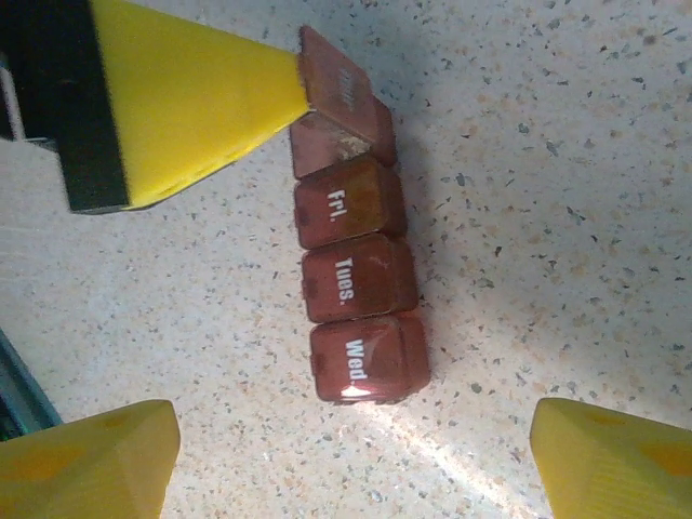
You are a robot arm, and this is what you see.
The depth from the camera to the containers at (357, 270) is 151 millimeters.
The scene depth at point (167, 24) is 115 millimeters.
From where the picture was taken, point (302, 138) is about 165 millimeters away.
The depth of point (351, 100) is 143 millimeters.
